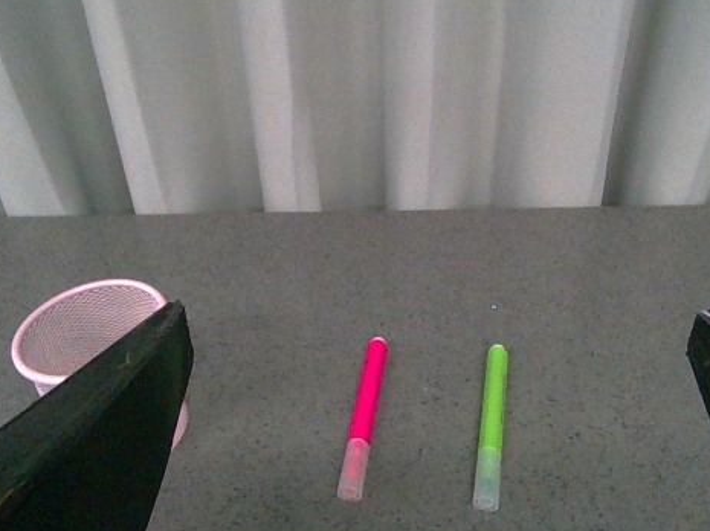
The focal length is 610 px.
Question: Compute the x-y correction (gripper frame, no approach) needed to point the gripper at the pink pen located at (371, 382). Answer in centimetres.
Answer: 1.5 cm to the left, 27.8 cm down.

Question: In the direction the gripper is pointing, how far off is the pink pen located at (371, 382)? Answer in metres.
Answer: 0.240 m.

